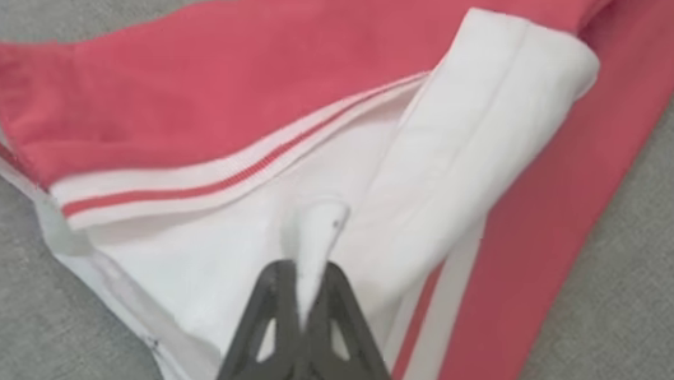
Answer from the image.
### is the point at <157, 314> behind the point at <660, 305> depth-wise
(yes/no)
No

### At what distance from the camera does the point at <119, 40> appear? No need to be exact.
0.20 metres

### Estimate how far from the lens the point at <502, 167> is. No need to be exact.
0.15 metres

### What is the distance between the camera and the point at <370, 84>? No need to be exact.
0.21 metres

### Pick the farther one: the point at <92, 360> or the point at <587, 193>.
The point at <587, 193>

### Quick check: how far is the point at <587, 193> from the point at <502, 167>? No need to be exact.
0.08 metres

